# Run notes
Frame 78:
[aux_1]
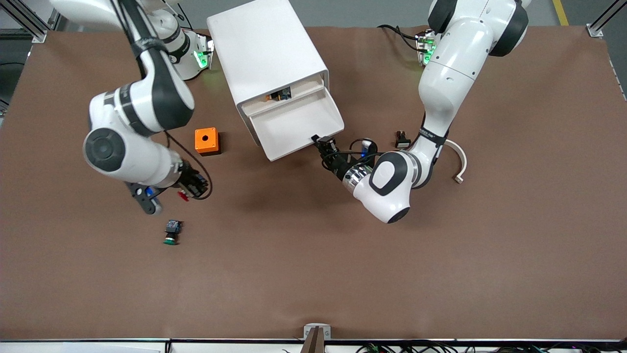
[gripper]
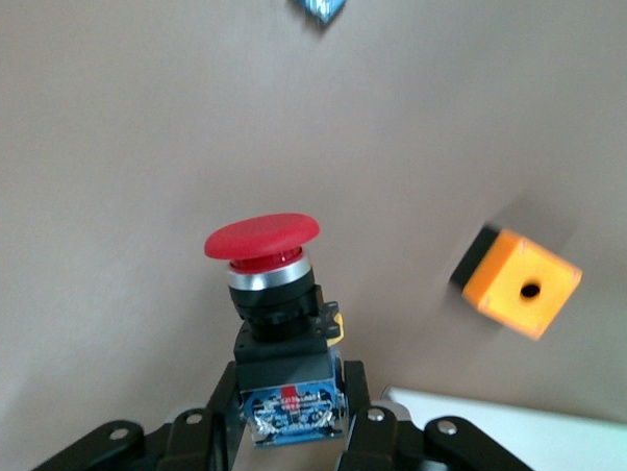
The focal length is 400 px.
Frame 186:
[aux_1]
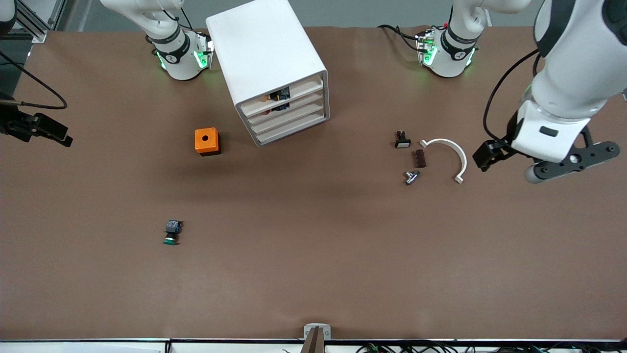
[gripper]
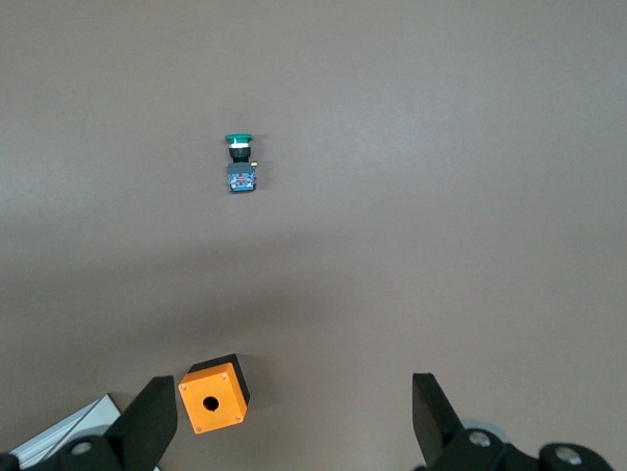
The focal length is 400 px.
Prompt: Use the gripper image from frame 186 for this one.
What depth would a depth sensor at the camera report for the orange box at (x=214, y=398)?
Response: Around 568 mm

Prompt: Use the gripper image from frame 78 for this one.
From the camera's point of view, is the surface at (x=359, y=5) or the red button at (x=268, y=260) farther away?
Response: The surface at (x=359, y=5)

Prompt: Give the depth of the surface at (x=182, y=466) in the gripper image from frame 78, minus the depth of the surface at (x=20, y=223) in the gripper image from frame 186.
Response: -503 mm

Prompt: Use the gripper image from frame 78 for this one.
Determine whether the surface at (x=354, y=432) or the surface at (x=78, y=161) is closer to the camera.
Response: The surface at (x=354, y=432)

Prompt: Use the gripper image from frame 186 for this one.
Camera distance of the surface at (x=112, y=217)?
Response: Around 590 mm

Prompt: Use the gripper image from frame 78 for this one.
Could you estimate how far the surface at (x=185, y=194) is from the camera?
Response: Around 367 mm

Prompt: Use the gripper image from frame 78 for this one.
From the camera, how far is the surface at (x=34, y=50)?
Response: Around 324 mm

